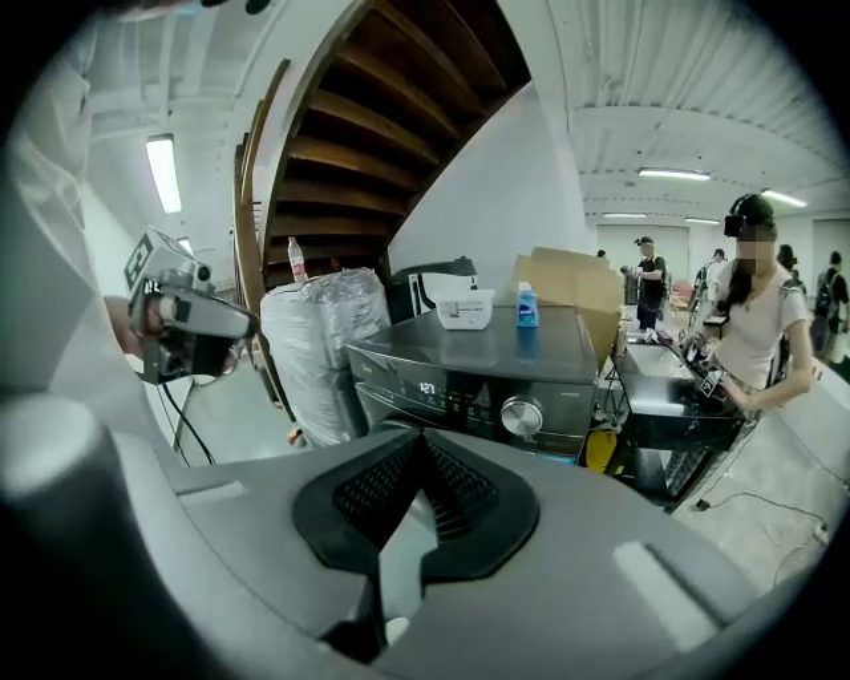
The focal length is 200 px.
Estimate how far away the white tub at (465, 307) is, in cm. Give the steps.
True size ~ 15.1 cm
Opposite edges: (436, 309), (492, 309)
Apparent size = 492 - 436 = 56 px
Distance = focal length * true size / apparent size = 200 * 15.1 / 56 = 53.9 cm
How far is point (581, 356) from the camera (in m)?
0.294
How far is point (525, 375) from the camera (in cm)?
27.6
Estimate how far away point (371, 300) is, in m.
0.980
